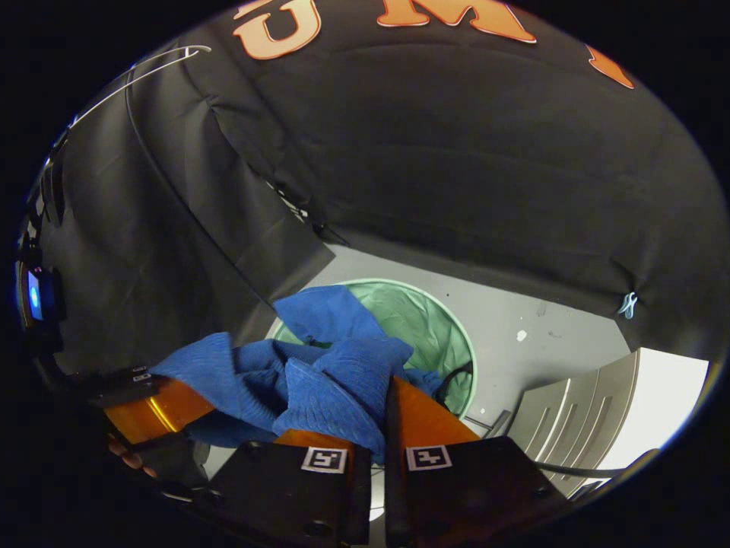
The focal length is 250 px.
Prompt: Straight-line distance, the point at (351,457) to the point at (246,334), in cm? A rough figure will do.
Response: 133

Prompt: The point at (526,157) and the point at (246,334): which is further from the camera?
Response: point at (246,334)

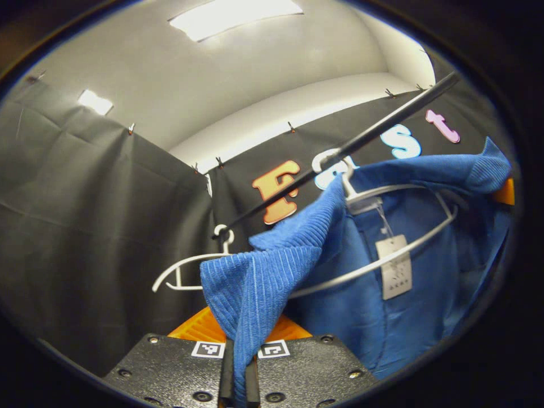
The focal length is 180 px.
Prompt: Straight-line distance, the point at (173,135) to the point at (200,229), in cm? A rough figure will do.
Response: 181

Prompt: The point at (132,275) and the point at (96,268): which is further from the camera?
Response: point at (132,275)

